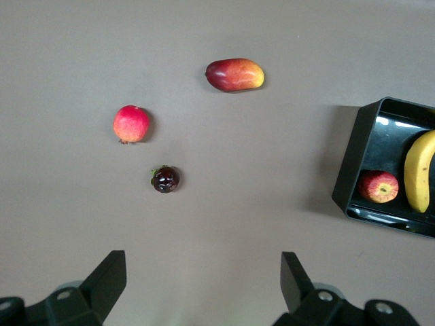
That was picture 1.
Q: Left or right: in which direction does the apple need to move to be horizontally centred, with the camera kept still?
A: left
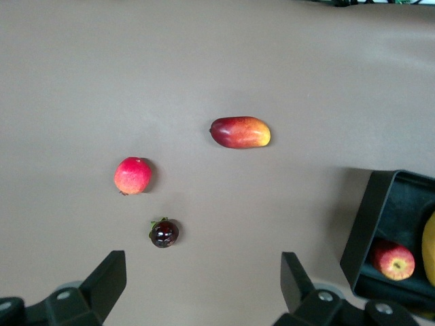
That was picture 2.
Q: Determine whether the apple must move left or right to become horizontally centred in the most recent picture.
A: left
